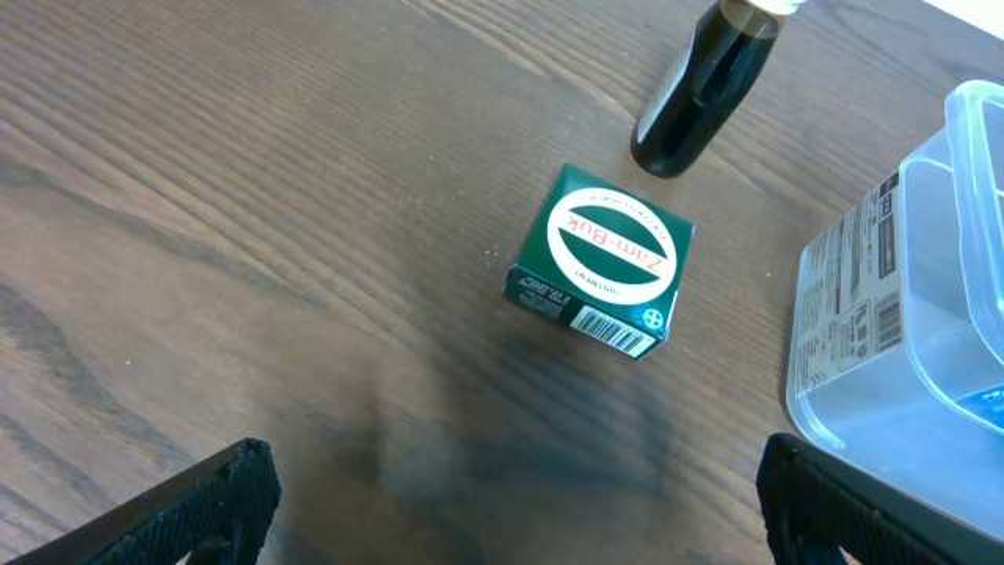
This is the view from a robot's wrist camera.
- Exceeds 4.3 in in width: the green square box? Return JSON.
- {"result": false}
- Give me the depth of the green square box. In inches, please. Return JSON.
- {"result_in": 7.9}
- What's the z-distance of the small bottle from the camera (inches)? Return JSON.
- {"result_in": 8.5}
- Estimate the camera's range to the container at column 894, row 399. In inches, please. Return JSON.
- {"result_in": 6.5}
